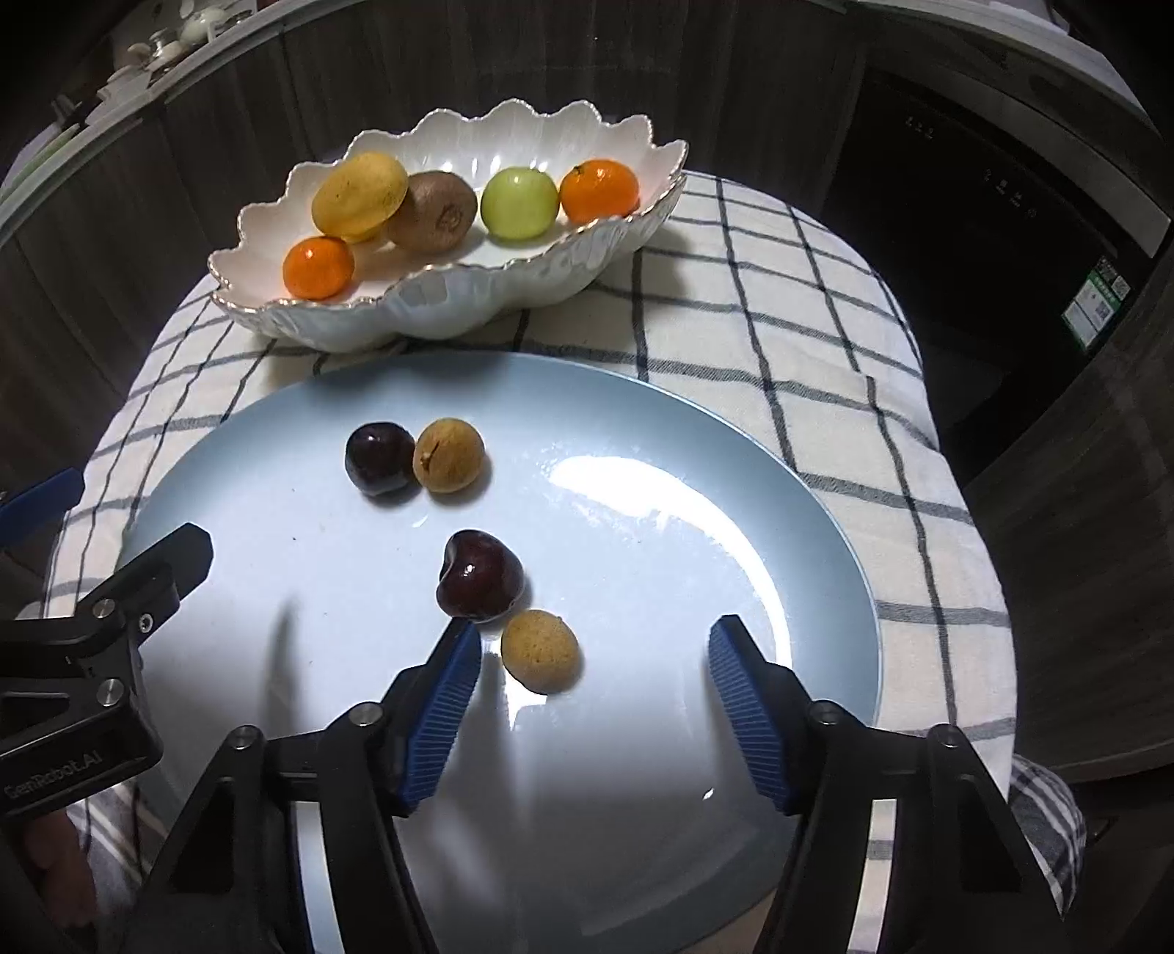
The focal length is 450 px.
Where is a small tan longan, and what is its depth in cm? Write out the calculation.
Location: (540, 647)
Endpoints: (510, 620), (573, 683)
Size in pixels = sqrt((573 - 510)^2 + (683 - 620)^2) = 89 px
True size: about 2.6 cm
Distance from the camera = focal length * true size / size in pixels = 450 * 2.6 / 89 = 13.1 cm
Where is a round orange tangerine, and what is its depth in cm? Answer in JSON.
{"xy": [320, 266], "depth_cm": 19.8}
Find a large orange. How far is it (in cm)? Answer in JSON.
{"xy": [601, 187], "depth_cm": 21.3}
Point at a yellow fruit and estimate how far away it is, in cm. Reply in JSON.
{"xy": [365, 190], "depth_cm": 17.1}
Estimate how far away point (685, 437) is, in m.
0.164
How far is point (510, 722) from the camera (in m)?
0.129
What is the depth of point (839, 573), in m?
0.135
